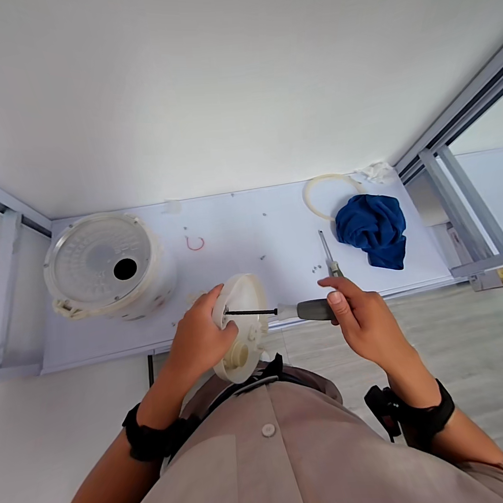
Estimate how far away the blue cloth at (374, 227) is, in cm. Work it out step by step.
Opposite edges: (373, 195), (373, 266)
Actual size: about 20.5 cm
Apparent size = 266 - 195 = 71 px
Focal length: about 230 px
Distance from the camera = focal length * actual size / apparent size = 230 * 20.5 / 71 = 66.4 cm
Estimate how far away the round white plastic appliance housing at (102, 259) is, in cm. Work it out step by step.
Opposite edges: (43, 269), (176, 269)
Actual size: about 28.6 cm
Apparent size = 176 - 43 = 133 px
Distance from the camera = focal length * actual size / apparent size = 230 * 28.6 / 133 = 49.5 cm
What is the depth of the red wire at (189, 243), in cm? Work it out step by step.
Opposite edges: (185, 242), (205, 242)
Actual size: about 5.5 cm
Apparent size = 205 - 185 = 20 px
Distance from the camera = focal length * actual size / apparent size = 230 * 5.5 / 20 = 63.2 cm
